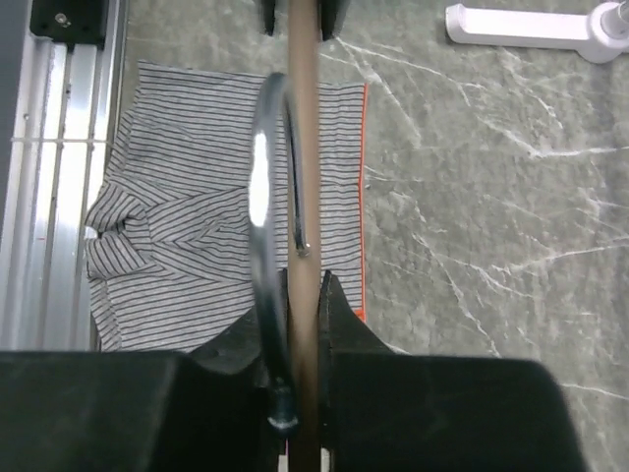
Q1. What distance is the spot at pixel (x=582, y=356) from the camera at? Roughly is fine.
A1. Approx. 39 cm.

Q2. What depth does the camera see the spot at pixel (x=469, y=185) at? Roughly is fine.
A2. Approx. 41 cm.

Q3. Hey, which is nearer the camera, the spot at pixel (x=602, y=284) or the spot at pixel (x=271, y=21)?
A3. The spot at pixel (x=271, y=21).

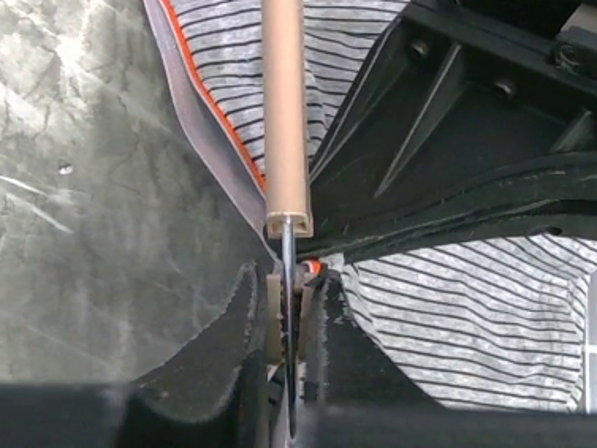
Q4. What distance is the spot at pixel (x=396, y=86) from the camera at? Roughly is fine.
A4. Approx. 18 cm.

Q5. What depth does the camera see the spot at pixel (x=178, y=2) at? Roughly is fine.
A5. Approx. 25 cm.

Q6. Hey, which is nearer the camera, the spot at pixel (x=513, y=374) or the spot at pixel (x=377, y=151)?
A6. The spot at pixel (x=377, y=151).

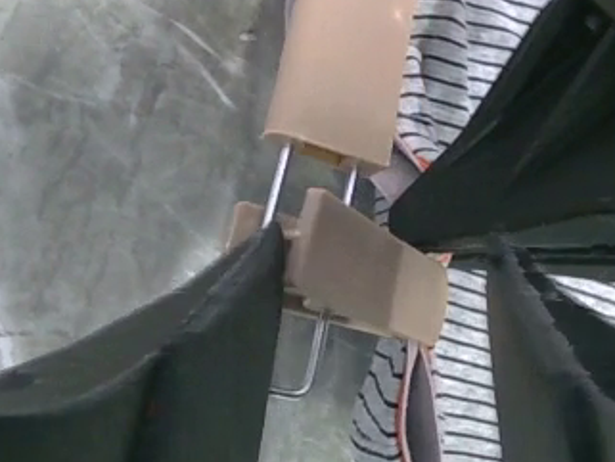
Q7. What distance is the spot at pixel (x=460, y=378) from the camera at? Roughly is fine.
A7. Approx. 27 cm.

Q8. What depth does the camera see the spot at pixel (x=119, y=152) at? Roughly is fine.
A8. Approx. 22 cm.

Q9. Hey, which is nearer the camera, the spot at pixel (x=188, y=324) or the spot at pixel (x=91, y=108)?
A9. The spot at pixel (x=188, y=324).

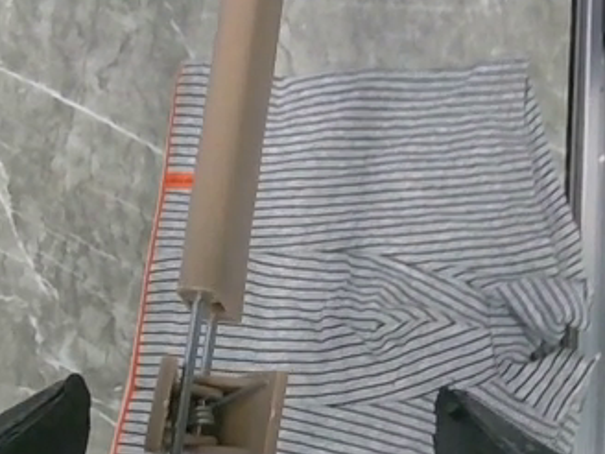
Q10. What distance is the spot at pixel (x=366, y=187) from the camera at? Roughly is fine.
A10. Approx. 46 cm.

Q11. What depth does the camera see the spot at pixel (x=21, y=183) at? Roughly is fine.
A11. Approx. 46 cm.

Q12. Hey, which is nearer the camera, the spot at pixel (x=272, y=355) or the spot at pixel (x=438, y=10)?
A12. The spot at pixel (x=272, y=355).

